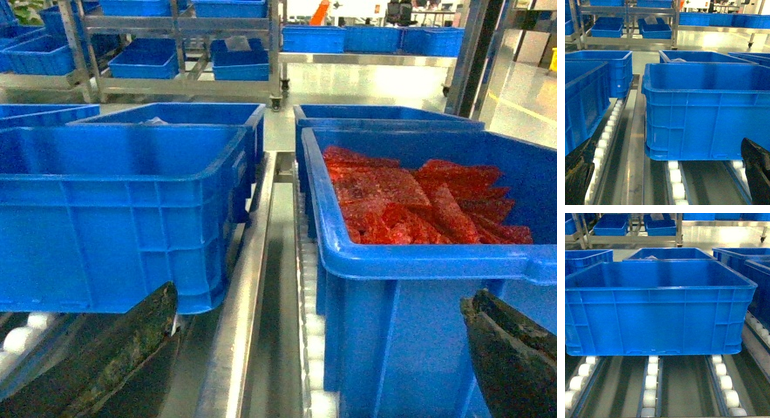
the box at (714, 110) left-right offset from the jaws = Right by 4.2 inches
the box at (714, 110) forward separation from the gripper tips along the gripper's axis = 7.9 inches
